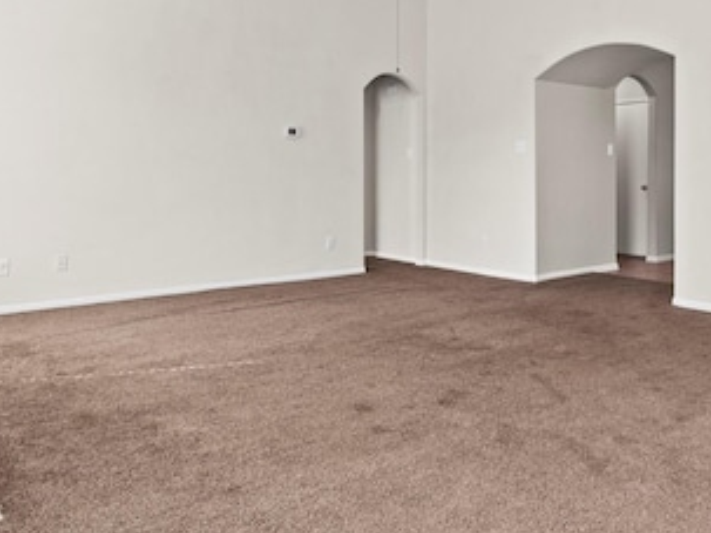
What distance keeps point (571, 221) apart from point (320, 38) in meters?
3.04

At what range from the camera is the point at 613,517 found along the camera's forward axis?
2.27 metres

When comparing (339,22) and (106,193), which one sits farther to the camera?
(339,22)

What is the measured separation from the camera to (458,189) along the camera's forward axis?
7.33 meters

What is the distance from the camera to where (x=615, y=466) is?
2639mm

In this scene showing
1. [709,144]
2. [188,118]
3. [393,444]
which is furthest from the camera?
[188,118]

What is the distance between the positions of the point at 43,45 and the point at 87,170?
0.99 m

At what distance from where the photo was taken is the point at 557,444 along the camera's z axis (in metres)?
2.85

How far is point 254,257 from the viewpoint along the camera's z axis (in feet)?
21.6

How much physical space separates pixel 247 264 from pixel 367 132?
105 inches

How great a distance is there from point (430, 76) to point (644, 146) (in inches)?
107

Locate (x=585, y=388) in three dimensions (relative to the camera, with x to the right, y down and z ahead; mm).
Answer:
(1133, 584, 3535)

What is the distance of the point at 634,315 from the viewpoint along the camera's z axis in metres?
5.15

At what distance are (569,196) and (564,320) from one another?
2194 mm

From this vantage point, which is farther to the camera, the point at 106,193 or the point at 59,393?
the point at 106,193

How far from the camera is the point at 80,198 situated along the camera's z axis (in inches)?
224

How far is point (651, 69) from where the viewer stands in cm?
761

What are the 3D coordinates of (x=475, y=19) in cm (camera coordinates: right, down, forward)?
(122, -251, 694)

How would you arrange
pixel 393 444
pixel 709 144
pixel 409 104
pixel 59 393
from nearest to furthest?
1. pixel 393 444
2. pixel 59 393
3. pixel 709 144
4. pixel 409 104

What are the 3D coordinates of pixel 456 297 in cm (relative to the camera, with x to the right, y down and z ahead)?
(85, 23, 596)

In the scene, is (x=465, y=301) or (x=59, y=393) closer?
(x=59, y=393)

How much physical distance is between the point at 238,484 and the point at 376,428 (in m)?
0.70

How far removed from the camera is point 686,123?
17.3 ft
